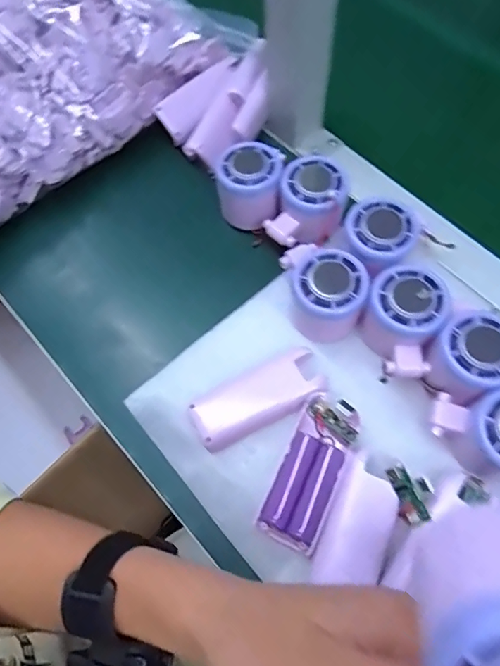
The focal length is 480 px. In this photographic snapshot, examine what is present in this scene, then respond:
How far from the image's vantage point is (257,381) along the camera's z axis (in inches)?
14.42

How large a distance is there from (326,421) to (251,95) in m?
0.302

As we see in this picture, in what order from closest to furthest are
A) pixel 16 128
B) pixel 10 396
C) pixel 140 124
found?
pixel 16 128
pixel 140 124
pixel 10 396

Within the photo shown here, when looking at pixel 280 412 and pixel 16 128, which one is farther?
pixel 16 128

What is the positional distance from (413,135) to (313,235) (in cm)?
28.2

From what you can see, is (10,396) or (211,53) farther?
(10,396)

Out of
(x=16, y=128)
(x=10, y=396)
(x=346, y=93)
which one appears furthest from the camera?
(x=10, y=396)

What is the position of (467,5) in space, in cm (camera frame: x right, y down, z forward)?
(32.8, -49.4, 71.9)

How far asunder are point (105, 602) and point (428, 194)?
573 millimetres

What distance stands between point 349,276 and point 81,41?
1.018 ft

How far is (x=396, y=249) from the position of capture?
13.94 inches

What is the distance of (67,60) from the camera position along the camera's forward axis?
16.28 inches

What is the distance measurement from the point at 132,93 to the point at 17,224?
6.32 inches

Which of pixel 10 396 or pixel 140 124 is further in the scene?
pixel 10 396

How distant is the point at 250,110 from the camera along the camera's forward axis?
0.439 m

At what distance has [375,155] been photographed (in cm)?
59.2

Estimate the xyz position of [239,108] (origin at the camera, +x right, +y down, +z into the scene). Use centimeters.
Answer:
(-0.9, -20.8, 44.2)

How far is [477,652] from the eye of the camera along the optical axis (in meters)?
0.127

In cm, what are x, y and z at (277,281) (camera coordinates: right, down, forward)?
(2.3, -4.4, 40.2)

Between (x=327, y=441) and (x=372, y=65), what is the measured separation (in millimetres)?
432

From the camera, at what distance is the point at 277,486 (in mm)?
331

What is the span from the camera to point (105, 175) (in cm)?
46.6

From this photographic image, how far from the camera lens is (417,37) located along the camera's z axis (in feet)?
1.729
